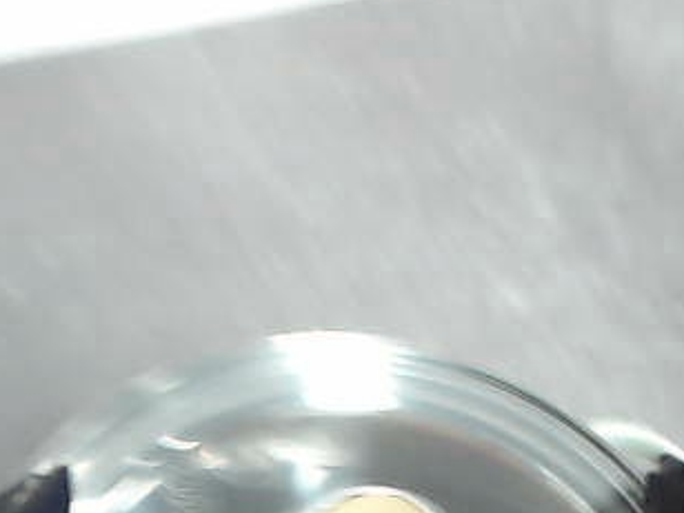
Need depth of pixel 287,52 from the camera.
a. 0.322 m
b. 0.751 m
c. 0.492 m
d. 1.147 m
b
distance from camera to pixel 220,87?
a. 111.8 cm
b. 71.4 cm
b
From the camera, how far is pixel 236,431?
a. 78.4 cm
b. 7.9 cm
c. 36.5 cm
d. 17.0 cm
c
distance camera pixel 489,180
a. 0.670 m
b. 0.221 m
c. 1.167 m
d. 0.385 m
a
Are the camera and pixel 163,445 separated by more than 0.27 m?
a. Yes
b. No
a
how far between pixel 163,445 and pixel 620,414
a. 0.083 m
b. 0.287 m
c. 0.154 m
b
